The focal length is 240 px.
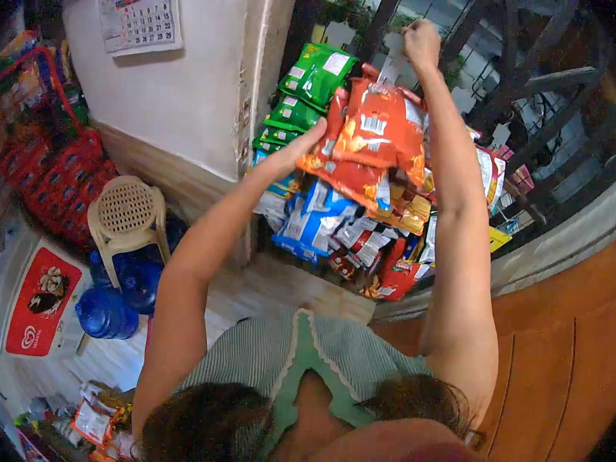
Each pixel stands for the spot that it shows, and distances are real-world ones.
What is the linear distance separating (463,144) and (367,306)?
135.5cm

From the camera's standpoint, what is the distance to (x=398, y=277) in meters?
0.67

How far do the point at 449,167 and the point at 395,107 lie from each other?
12.1 cm

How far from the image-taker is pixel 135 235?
2.270 feet

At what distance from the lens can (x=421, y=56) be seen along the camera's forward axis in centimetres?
24.0

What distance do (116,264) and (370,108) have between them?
3.258 ft

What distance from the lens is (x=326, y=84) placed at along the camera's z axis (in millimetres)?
364

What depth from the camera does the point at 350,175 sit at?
339 millimetres

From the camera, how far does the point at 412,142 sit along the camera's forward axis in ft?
0.97

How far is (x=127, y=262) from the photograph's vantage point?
0.74 metres

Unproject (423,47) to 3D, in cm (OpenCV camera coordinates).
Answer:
(16.9, -26.6, 23.4)

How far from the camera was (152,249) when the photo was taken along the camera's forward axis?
803 millimetres

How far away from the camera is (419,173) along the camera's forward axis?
308mm

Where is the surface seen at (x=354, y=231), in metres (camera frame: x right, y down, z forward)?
(0.127, 0.001, 0.638)

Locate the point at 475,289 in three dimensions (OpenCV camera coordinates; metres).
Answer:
(0.178, 0.062, 0.198)
